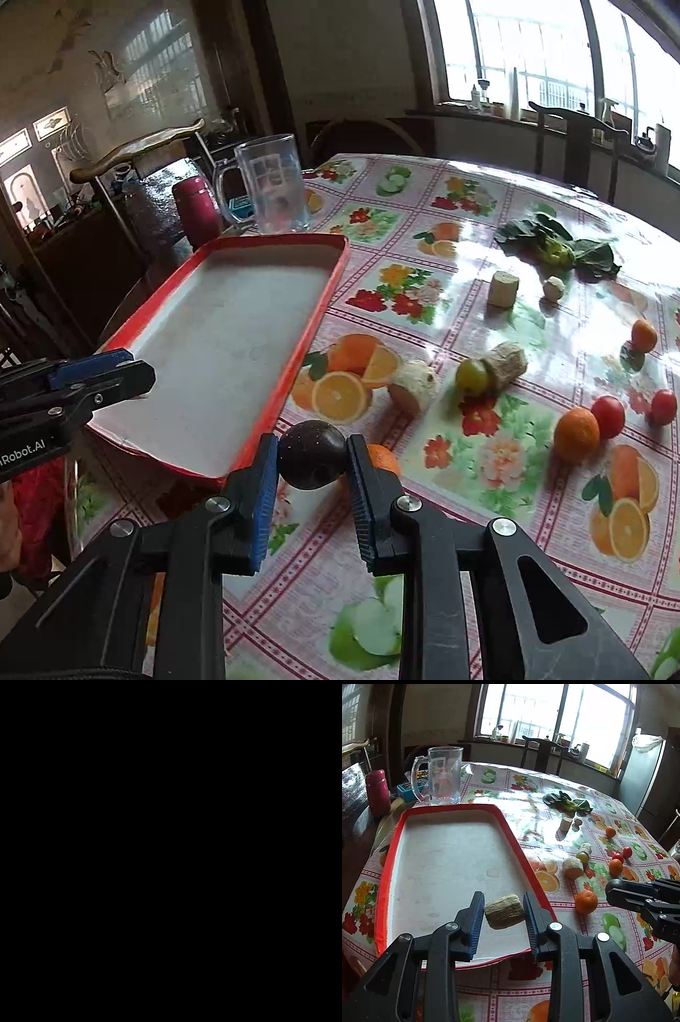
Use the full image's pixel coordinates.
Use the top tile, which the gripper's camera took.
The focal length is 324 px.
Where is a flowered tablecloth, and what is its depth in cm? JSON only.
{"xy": [459, 471], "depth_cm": 18.2}
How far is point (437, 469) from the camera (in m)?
0.187
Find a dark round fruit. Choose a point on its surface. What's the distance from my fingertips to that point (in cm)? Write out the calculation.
Where the fingertips would meet: pixel (311, 447), depth ≈ 12.9 cm
Dark round fruit: pixel (313, 452), depth ≈ 11.6 cm
Forward = object depth − fingertip depth = 11.6 − 12.9 = -1.3 cm
Right of the fingertips ≈ 0.1 cm
Down from the fingertips ≈ -0.1 cm
Total distance = √(forward² + right² + down²) = √((-1.3)² + 0.1² + (-0.1)²) = 1.3 cm
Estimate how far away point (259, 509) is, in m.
0.077
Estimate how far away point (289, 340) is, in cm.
29.1
